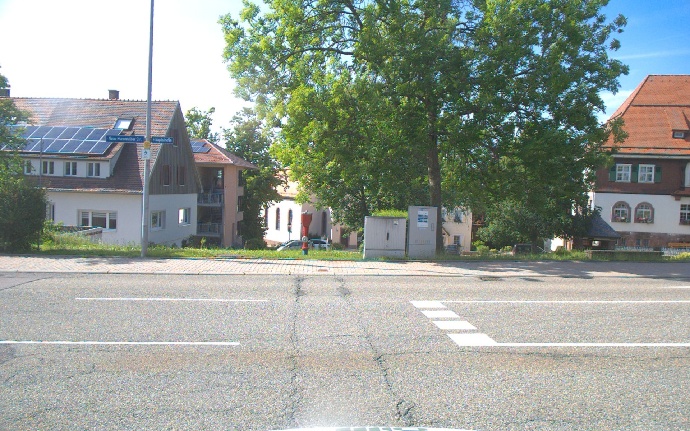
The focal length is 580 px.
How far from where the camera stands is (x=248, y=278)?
1233 cm

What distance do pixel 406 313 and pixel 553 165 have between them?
10284 millimetres

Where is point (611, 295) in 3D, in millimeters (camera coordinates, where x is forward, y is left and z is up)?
(10757, -4829, -1466)

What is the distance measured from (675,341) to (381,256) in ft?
30.4

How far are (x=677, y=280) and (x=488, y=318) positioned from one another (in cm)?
740

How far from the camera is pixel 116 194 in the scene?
123 ft

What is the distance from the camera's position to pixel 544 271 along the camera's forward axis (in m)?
14.0

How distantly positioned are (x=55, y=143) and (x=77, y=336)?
37.3 metres

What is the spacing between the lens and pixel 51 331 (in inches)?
280

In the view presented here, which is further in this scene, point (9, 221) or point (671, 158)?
point (671, 158)

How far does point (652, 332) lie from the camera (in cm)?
760

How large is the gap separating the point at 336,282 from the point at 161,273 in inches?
158

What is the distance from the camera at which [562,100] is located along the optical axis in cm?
1872

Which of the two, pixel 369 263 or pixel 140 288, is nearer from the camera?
pixel 140 288

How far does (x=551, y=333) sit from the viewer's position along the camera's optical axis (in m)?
7.49

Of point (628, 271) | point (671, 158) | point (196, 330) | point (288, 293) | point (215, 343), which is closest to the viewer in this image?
point (215, 343)

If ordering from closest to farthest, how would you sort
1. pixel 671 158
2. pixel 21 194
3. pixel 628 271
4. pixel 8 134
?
1. pixel 628 271
2. pixel 21 194
3. pixel 8 134
4. pixel 671 158

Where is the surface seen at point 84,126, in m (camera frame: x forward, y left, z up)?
(41.65, 19.07, 5.83)

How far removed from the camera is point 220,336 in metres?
7.00

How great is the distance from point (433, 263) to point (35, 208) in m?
11.0

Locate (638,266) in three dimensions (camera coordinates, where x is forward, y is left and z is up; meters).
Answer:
(15.35, -7.62, -1.37)

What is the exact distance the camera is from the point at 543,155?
1569 cm

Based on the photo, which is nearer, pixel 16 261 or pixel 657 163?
pixel 16 261
